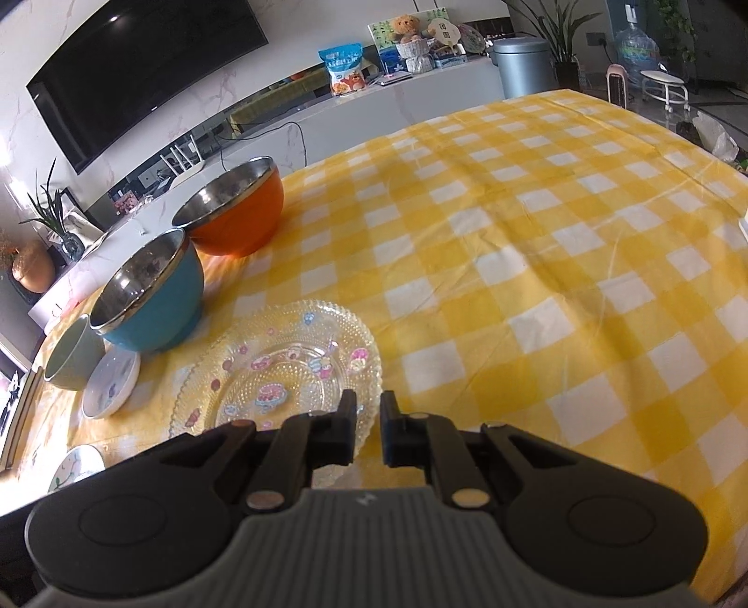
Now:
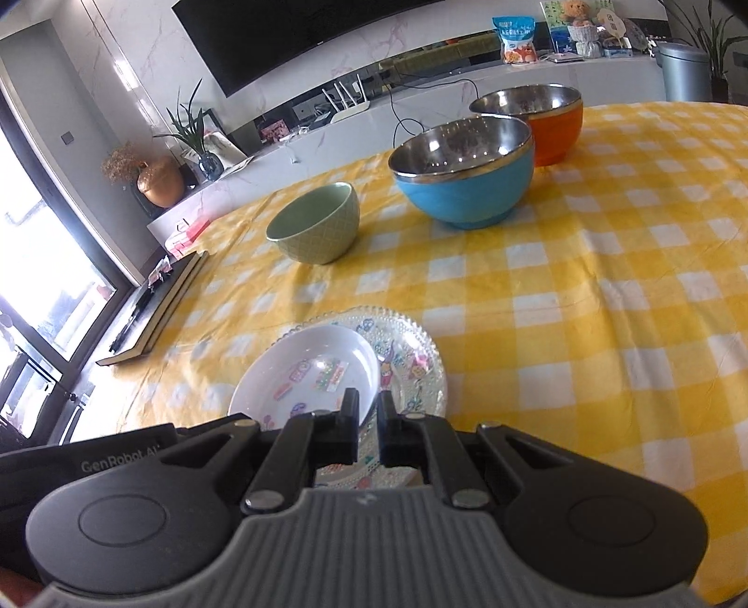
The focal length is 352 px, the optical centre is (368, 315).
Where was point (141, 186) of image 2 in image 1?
[16, 274]
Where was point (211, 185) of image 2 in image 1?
[75, 266]
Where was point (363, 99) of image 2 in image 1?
[199, 159]
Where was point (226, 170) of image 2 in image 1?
[86, 248]
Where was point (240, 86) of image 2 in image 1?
[88, 162]
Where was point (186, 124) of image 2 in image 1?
[47, 206]
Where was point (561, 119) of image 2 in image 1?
[236, 212]
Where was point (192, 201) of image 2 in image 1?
[62, 284]
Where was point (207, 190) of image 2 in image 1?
[72, 271]
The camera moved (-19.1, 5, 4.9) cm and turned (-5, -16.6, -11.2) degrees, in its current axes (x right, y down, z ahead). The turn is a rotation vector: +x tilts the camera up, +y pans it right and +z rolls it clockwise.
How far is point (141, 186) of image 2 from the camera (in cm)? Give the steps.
Match in image 1: (16, 274)
Lens distortion: too large to triangulate
Depth by eye ≈ 181.1 cm
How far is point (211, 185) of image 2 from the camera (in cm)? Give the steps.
Match in image 1: (75, 266)
Lens distortion: too large to triangulate
Depth by eye ≈ 177.1 cm
